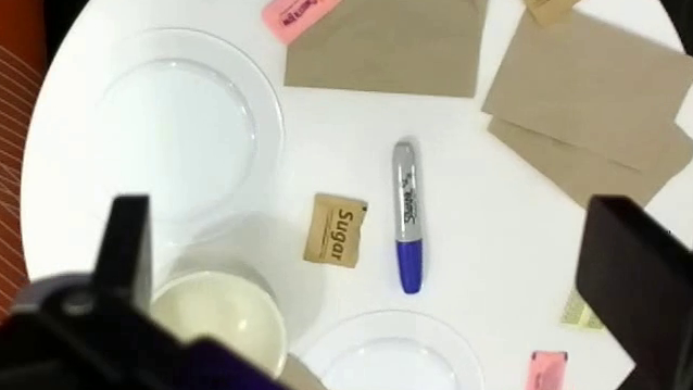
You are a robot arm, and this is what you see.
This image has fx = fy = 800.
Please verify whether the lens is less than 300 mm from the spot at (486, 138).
No

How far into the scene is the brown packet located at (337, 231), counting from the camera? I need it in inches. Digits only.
27.9

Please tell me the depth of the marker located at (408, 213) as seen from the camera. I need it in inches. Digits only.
27.6

